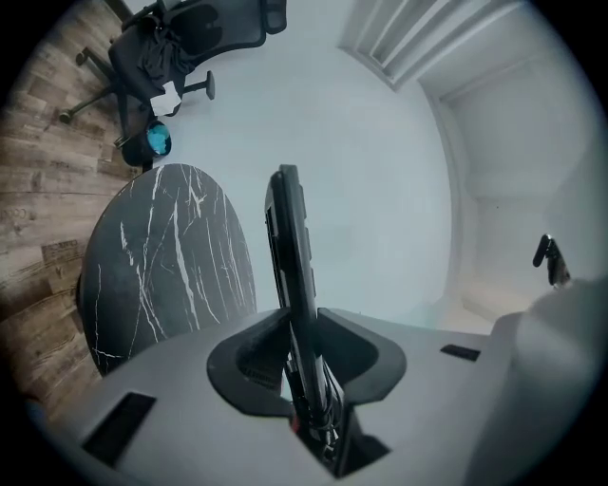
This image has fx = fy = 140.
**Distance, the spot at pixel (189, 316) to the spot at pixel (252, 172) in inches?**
approximately 29.7 in

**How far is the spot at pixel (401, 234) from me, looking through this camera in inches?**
approximately 36.6 in

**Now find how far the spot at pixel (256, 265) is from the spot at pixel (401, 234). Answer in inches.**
approximately 40.1 in

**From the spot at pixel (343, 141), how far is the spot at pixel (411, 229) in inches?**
approximately 31.6 in

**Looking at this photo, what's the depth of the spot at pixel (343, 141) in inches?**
approximately 31.2 in

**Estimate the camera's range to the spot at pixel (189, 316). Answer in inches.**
approximately 9.5 in

